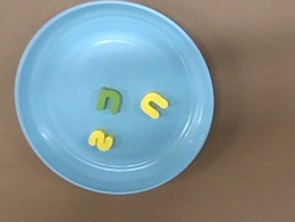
Query: How far does the spot at pixel column 4, row 204 lie from the point of view of this shot?
Result: I'd estimate 50.1 centimetres.
Query: The plate at column 37, row 86 is how far from the camera?
Result: About 44.7 centimetres.
Query: Is distance camera to the spot at pixel column 212, row 124 smaller than 35 centimetres? Answer yes or no.
Result: no
Query: Give me the depth of the spot at pixel column 121, row 41.
Result: Depth: 43.6 centimetres.
